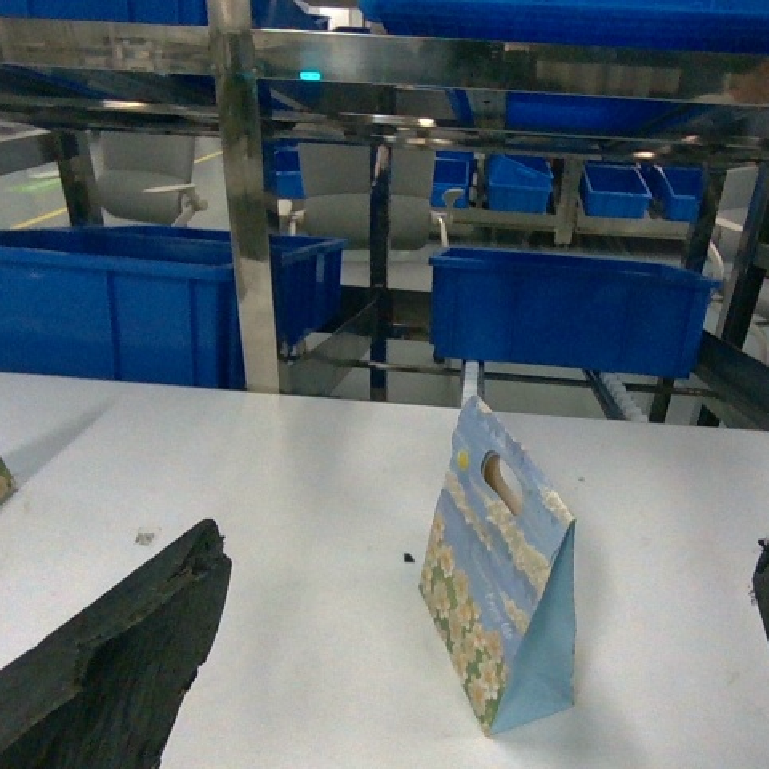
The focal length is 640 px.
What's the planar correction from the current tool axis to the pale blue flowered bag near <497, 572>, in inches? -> Right: 1.0 inches, down: 7.5 inches
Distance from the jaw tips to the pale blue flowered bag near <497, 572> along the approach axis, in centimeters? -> 18.3 centimeters
